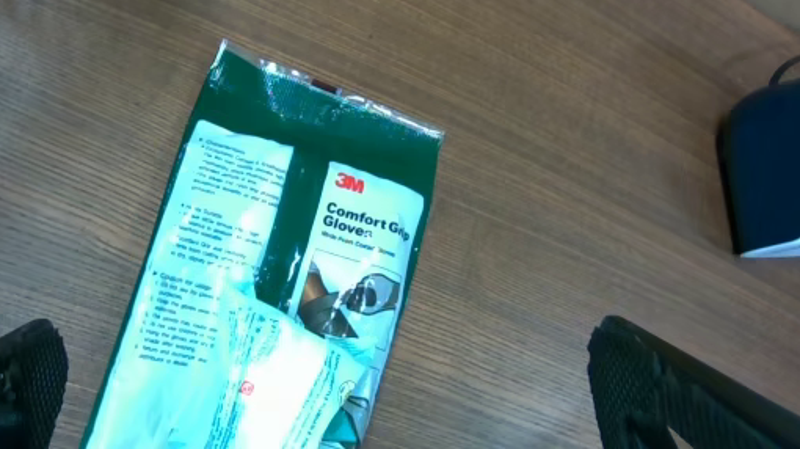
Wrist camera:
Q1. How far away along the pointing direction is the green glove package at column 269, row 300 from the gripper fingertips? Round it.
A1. 12 centimetres

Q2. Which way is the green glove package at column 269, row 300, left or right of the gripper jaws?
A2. left

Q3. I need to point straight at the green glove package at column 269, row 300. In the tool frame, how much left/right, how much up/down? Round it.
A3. left by 3 centimetres, then down by 9 centimetres

